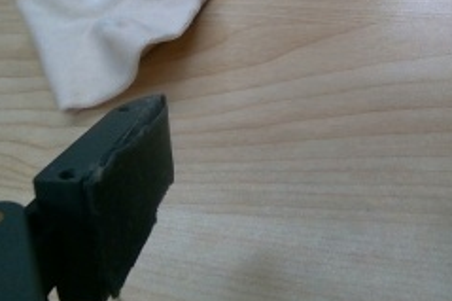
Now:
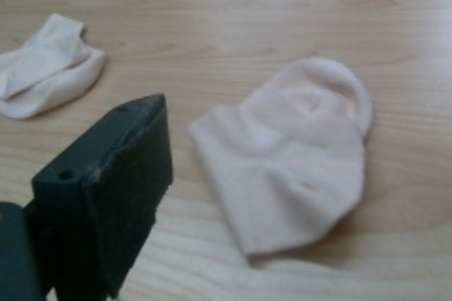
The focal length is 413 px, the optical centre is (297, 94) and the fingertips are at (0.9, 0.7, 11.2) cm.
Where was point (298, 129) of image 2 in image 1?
out of view
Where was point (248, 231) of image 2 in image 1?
[67, 86]
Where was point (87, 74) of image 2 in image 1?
out of view
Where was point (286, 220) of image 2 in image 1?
[108, 70]
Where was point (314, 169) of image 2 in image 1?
[145, 18]
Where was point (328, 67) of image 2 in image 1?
out of view
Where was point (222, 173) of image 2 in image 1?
[45, 36]
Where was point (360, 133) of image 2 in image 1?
out of view
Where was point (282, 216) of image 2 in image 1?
[105, 68]
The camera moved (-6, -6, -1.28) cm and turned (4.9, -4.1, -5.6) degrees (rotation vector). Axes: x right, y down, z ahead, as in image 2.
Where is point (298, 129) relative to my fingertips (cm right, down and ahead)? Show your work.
Same point in image 1: out of view, so can't triangulate
Depth by eye ≈ 22.3 cm
Right of the camera = (x - centre x) * depth / focal length = (298 - 297) * 22.3 / 413 = 0.1 cm
Down from the camera = (y - centre y) * depth / focal length = (129 - 94) * 22.3 / 413 = 1.9 cm
Offset = (right, down, depth) - fingertips = (0.1, 1.9, 22.3) - (0.9, 0.7, 11.2) = (-0.8, 1.2, 11.1) cm
Would closing now pinch that exact spot? no
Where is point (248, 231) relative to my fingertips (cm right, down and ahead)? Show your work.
Same point in image 1: (67, 86)
Lens distortion: small
With the camera's turn undone = (67, 86) rotated by (-4.9, 4.1, 5.6) degrees = (104, 101)
Disparity in x = 104 - 248 = -144 px
Pixels from centre = 104 - 297 = -193 px
Depth = (focal length * move right - pixels from centre * move ahead) / disparity = (413 * (-6) - (-193) * (-1.28)) / (-144) = (-2478 - 247.04) / (-144) = -2725.04 / (-144) = 18.9 cm
Right of the camera = (x - centre x) * depth / focal length = (248 - 297) * 18.9 / 413 = -2.2 cm
Down from the camera = (y - centre y) * depth / focal length = (231 - 94) * 18.9 / 413 = 6.3 cm
Offset = (right, down, depth) - fingertips = (-2.2, 6.3, 18.9) - (0.9, 0.7, 11.2) = (-3.1, 5.6, 7.7) cm
Would closing now pinch that exact spot? no
